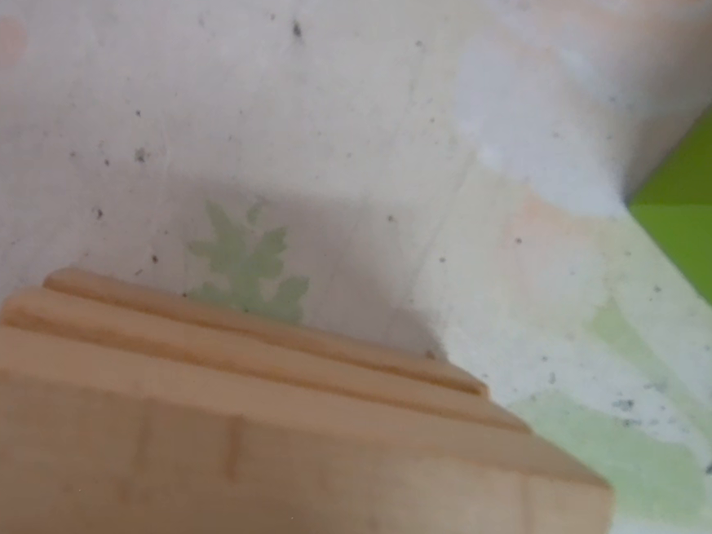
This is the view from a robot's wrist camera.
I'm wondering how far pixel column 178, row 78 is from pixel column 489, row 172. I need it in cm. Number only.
6.1
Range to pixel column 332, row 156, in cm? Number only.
10.3
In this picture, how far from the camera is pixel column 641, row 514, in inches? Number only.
5.1
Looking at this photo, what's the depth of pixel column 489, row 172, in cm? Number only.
11.3
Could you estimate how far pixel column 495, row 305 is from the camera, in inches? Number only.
4.6
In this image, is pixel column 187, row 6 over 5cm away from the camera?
Yep
